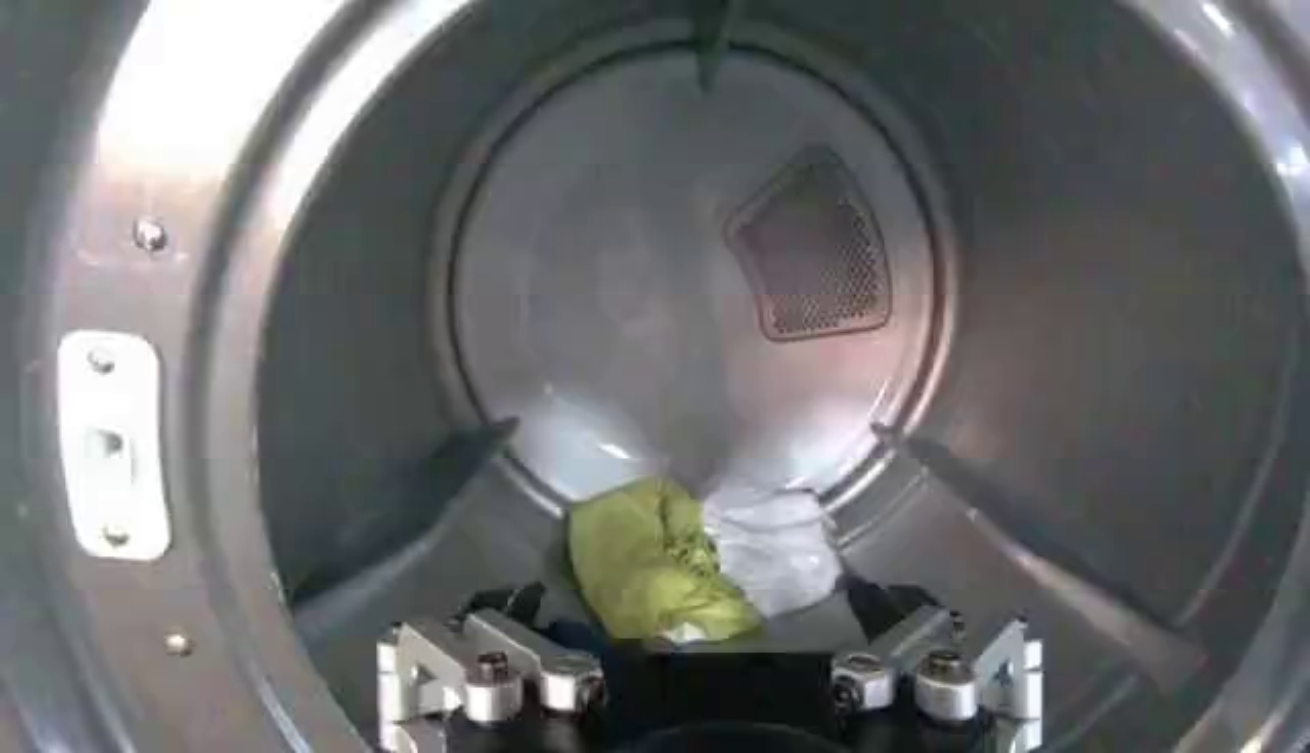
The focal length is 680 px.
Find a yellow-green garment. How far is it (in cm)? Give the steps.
Pixel: (658, 590)
Edge pixels: (589, 606), (710, 542)
Apparent size = √((710 - 589)² + (606 - 542)²) = 137 px
Physical size ≈ 1.5 cm
Depth = focal length · physical size / apparent size = 680 · 1.5 / 137 = 7.4 cm
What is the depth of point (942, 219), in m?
0.075
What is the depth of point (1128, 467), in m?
0.047
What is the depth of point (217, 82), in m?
0.020
